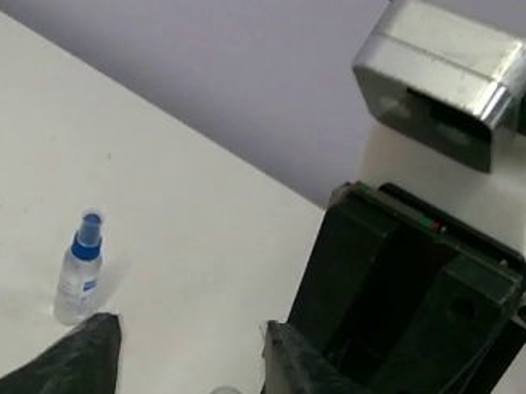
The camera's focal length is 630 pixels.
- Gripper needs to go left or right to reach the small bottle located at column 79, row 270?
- Left
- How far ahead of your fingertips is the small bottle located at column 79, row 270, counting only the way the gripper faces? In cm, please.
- 23.8 centimetres
